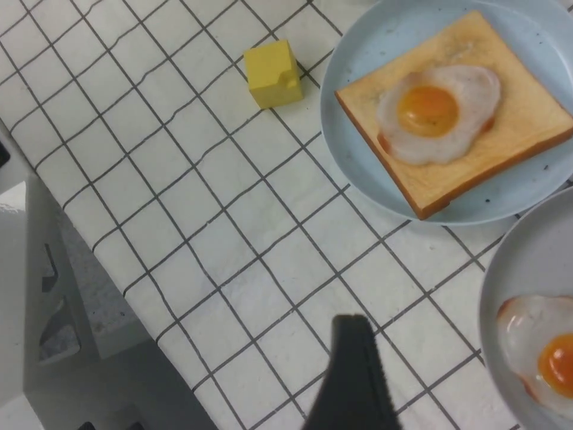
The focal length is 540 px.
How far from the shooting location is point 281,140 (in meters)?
0.43

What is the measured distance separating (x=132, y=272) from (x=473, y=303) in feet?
0.85

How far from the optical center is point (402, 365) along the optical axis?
0.37 metres

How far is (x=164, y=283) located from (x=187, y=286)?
20 millimetres

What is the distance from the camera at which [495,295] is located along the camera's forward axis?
0.36 metres

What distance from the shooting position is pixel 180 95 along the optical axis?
18.28 inches

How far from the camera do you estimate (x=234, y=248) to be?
420mm

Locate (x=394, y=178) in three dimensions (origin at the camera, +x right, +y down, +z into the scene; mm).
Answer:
(74, -25, 376)

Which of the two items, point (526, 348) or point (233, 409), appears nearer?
point (526, 348)

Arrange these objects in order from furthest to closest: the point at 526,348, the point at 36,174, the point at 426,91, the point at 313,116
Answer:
1. the point at 36,174
2. the point at 313,116
3. the point at 426,91
4. the point at 526,348

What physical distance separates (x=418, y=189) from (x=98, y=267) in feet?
1.01

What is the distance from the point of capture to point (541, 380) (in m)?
0.35

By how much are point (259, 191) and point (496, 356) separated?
20.4cm

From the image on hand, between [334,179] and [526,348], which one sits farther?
[334,179]

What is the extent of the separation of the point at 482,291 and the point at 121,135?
0.32m

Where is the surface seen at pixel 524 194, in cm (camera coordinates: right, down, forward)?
(16.1, -1.3, 37.6)

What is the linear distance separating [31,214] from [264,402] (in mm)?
264

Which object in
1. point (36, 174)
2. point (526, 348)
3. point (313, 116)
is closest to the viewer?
point (526, 348)

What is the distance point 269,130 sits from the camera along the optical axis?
0.44 metres

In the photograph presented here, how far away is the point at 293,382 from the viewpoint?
386mm

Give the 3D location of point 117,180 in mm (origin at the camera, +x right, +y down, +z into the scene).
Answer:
(-145, -30, 459)

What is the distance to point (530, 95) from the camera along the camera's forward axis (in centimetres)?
37.1

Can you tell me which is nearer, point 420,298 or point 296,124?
point 420,298
